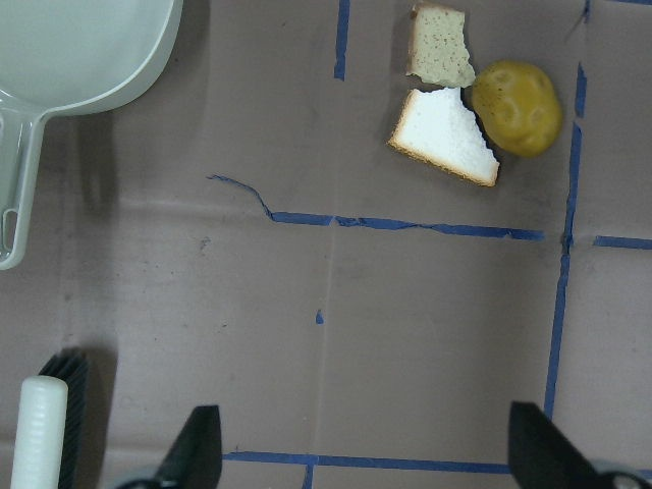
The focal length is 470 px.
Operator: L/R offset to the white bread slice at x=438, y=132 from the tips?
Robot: Right: 90 millimeters
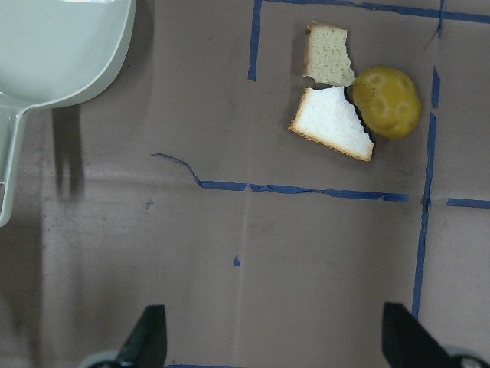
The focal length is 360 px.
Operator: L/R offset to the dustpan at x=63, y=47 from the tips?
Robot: Left: 236 millimeters
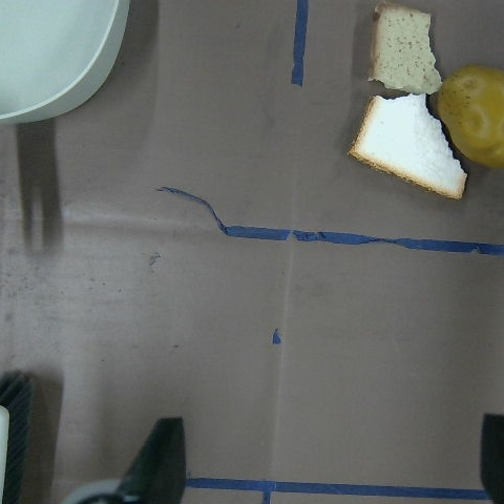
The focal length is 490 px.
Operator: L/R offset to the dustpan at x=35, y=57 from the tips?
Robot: Left: 238 millimeters
